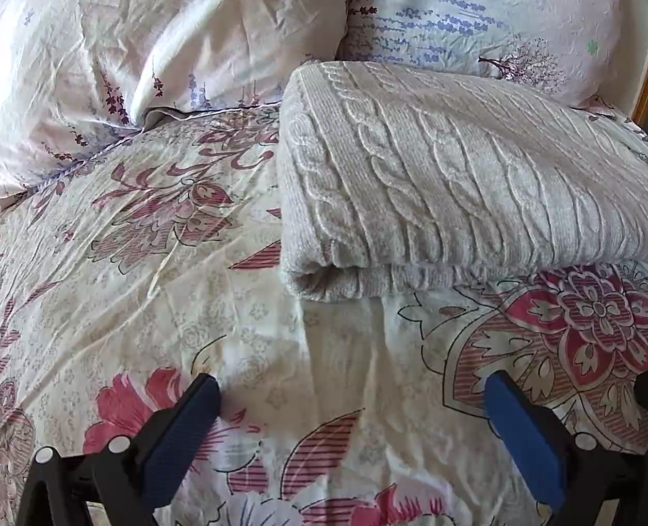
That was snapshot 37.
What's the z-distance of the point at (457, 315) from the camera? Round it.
Looking through the camera, the point at (457, 315) is about 14cm away.
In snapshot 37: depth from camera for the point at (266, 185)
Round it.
The z-distance from the camera to the point at (266, 185) is 24cm.
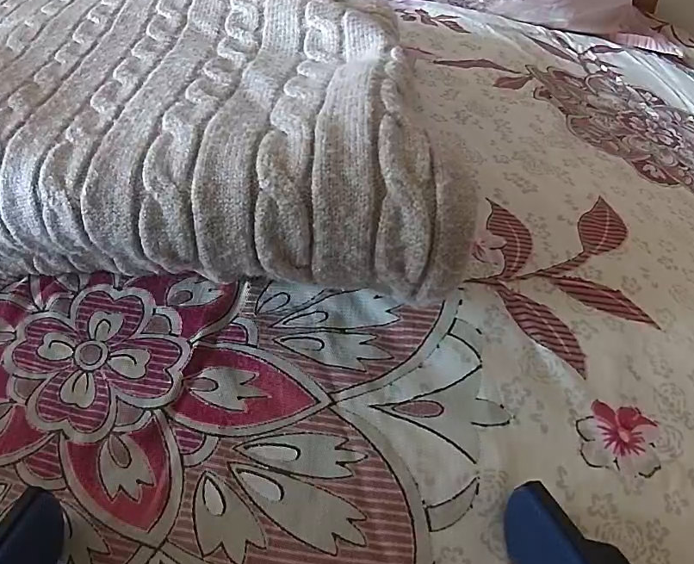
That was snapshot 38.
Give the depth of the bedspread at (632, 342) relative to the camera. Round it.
The bedspread at (632, 342) is at a depth of 15cm.
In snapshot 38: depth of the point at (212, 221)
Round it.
The estimated depth of the point at (212, 221) from the camera is 13cm.
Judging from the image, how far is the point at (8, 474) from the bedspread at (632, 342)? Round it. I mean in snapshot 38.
The estimated distance from the bedspread at (632, 342) to the point at (8, 474) is 15cm.
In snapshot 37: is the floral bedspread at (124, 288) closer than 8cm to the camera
no
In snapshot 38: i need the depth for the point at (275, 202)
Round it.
From the lens, the point at (275, 202) is about 13cm away.
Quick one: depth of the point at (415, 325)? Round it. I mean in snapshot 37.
The scene depth at the point at (415, 325) is 14cm.
